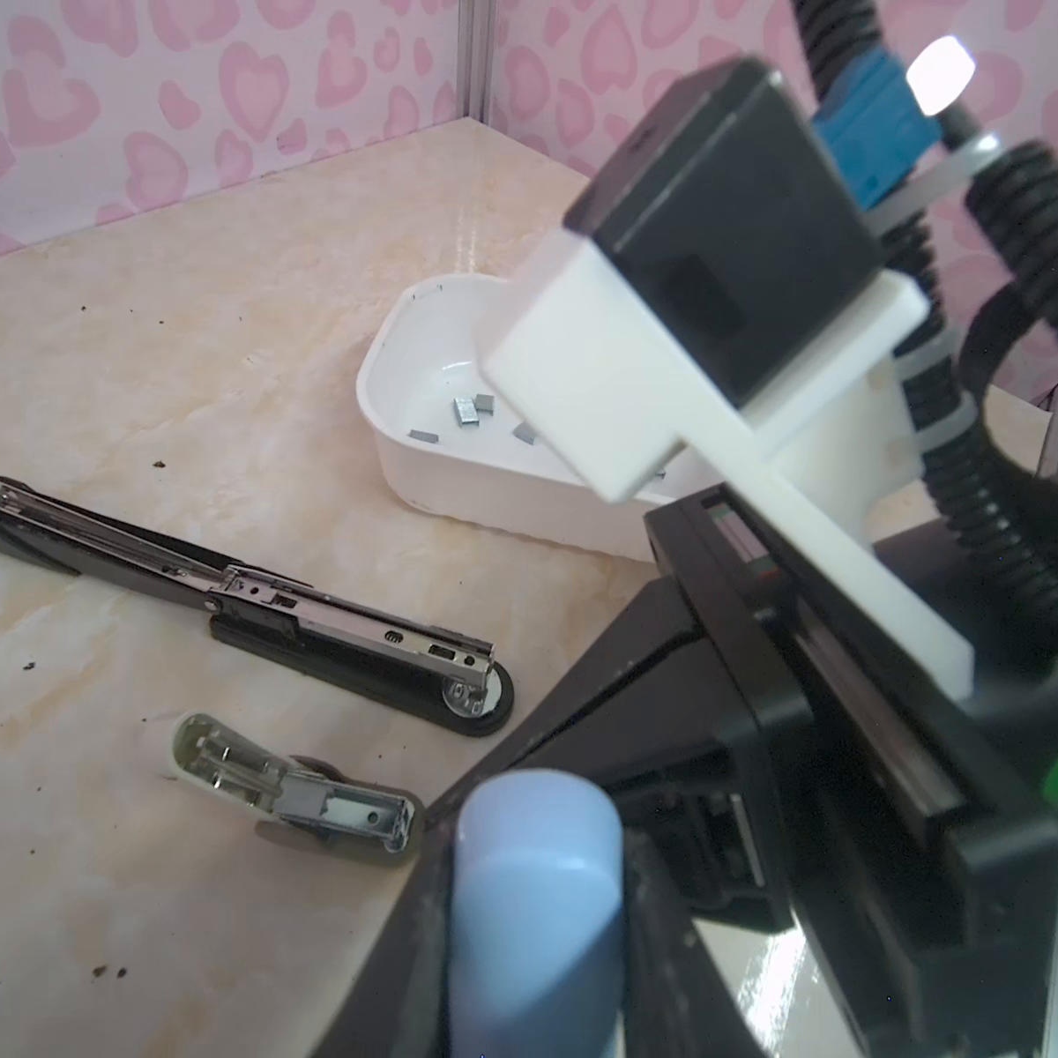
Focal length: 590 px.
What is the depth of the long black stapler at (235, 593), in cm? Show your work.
Physical span ≈ 3.8 cm
Edges: (218, 639), (247, 565)
Span in the image = sqrt((247 - 218)^2 + (639 - 565)^2) = 79 px
Depth = focal length * physical span / span in the image = 590 * 3.8 / 79 = 28.4 cm
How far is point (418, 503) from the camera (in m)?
0.348
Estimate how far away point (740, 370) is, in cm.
7.6
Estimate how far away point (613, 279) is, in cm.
6.9
